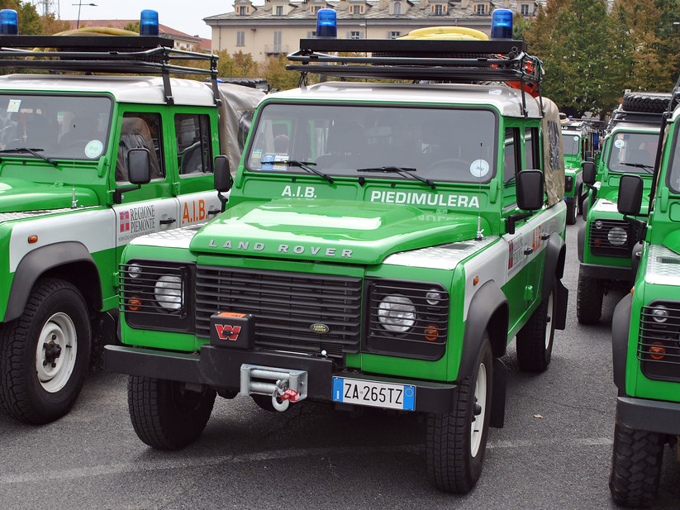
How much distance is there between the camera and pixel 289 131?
581 centimetres

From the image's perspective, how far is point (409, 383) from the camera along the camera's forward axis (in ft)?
14.0

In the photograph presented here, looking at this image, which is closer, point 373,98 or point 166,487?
point 166,487

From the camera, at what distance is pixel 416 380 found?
4316mm

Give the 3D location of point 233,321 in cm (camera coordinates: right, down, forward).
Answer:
(-54, 33, 437)

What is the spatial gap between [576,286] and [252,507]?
8156mm

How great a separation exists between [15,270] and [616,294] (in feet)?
27.6

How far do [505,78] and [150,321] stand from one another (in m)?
3.03

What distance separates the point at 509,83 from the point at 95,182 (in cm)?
326

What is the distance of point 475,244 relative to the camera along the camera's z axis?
5075 millimetres

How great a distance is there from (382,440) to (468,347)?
4.92 ft

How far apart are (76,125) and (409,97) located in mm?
2578

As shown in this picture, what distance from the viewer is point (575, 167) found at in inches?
824

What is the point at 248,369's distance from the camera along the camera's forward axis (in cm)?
435

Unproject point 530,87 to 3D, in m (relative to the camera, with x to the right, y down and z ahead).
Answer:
(1.55, -1.37, 7.15)

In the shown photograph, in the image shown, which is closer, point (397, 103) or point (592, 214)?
point (397, 103)

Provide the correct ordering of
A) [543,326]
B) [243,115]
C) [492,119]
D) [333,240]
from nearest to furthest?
[333,240] → [492,119] → [543,326] → [243,115]

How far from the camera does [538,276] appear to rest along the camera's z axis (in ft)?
22.3

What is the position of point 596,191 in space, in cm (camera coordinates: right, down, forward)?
(332, -82, 1133)

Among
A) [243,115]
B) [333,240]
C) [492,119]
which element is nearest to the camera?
[333,240]

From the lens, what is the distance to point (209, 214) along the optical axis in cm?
762

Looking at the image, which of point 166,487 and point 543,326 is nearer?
point 166,487

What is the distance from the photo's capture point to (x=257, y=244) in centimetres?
442
